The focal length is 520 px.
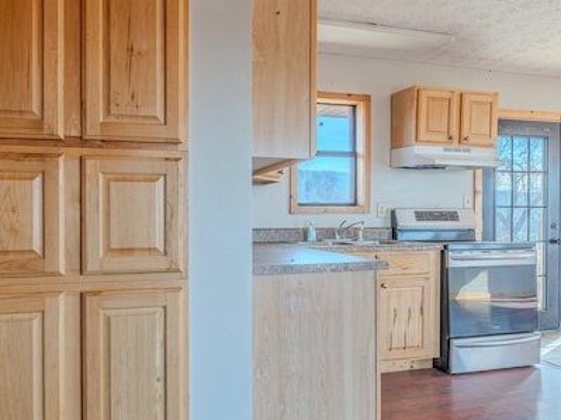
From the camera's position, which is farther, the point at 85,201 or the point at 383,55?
the point at 383,55

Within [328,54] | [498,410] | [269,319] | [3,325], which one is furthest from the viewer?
[328,54]

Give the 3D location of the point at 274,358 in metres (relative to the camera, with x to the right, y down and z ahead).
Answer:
(-0.02, 0.60, 2.09)

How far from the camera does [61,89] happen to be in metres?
1.68

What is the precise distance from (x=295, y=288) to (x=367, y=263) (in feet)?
1.13

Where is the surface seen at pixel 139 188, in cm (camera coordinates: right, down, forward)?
(-48, -7, 175)

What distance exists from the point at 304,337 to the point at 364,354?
1.00 feet

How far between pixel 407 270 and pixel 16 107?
9.31 ft

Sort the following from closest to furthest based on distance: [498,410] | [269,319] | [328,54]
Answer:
[269,319]
[498,410]
[328,54]

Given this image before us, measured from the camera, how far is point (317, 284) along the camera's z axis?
7.11 ft

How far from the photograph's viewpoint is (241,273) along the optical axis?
1901 mm

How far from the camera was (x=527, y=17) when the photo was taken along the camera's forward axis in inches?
139

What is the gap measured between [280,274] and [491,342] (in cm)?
243

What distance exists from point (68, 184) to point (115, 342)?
1.79 ft

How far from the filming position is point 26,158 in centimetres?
165

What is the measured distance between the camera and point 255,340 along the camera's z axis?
6.74 feet

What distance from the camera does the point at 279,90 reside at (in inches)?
84.8

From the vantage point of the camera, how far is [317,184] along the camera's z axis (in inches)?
170

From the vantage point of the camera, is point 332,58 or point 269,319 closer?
point 269,319

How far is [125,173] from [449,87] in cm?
356

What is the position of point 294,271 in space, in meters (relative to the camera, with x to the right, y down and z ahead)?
(0.06, 0.25, 2.10)

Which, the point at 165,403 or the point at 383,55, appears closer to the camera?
the point at 165,403

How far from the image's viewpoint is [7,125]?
1634mm
